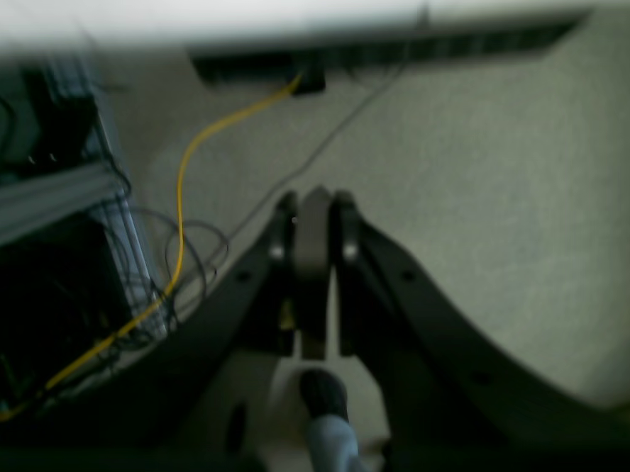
### What's the depth of the point at (x=540, y=235) in this frame?
983 mm

### What distance separates the point at (x=613, y=245) from the point at (x=308, y=94)?
902 mm

### The point at (x=623, y=49) and the point at (x=613, y=245): which is further from the camera?
The point at (x=613, y=245)

